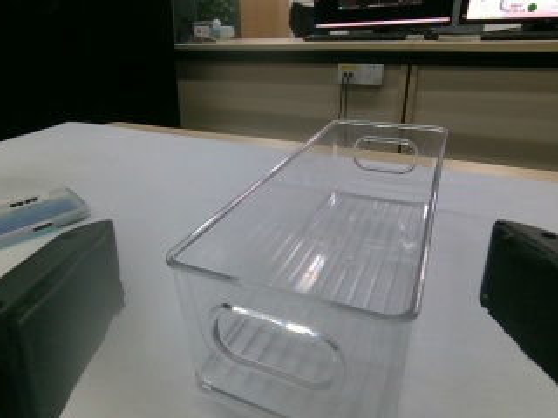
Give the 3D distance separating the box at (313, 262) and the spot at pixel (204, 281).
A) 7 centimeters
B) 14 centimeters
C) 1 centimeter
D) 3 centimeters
B
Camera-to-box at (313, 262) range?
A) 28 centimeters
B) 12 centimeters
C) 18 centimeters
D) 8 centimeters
A
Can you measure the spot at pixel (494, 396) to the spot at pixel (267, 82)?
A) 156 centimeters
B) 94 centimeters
A
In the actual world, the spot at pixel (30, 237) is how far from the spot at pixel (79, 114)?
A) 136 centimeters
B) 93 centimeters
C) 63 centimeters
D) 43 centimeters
B
